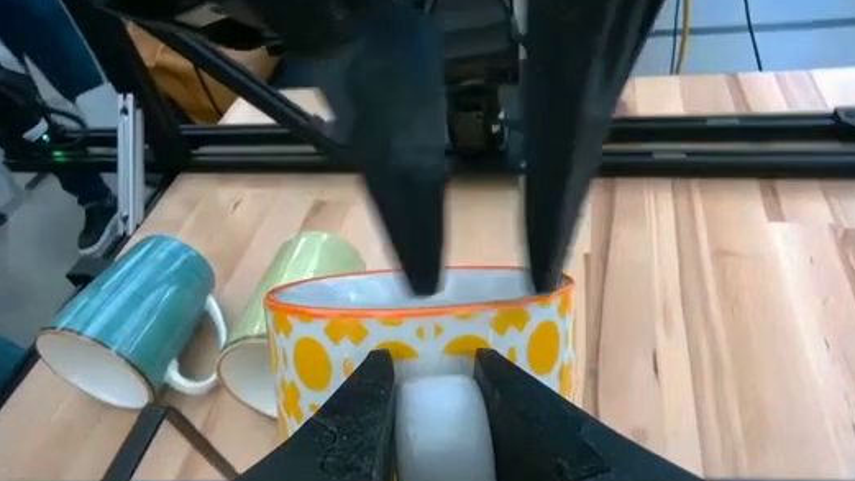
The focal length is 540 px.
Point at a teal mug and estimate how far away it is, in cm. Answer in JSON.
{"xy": [117, 335], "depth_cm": 37.6}
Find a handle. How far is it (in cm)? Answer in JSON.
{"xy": [192, 388], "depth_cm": 41.5}
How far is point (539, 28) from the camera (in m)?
0.10
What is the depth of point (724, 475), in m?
0.32
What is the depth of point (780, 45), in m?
2.13
